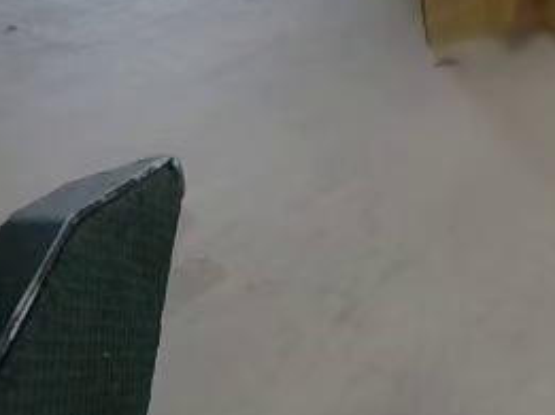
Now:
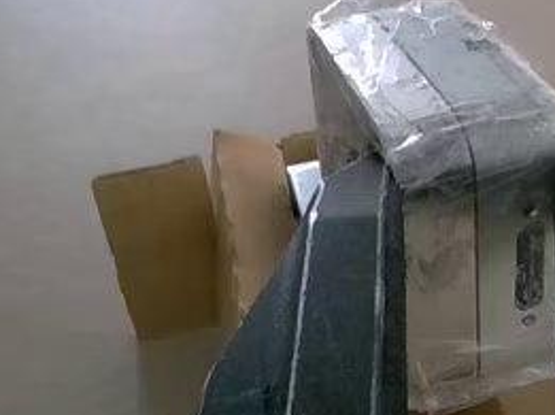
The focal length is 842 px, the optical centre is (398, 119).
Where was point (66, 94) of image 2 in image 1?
out of view
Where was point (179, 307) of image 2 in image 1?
out of view
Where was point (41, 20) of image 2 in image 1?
out of view
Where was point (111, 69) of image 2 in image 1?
out of view
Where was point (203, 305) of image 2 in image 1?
out of view
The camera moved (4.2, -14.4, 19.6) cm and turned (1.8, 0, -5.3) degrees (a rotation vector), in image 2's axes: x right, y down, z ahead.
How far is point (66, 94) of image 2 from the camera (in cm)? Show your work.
Match in image 1: out of view, so can't triangulate
Depth by eye ≈ 29.8 cm
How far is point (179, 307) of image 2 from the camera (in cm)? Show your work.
Match in image 1: out of view, so can't triangulate
Depth by eye ≈ 20.7 cm
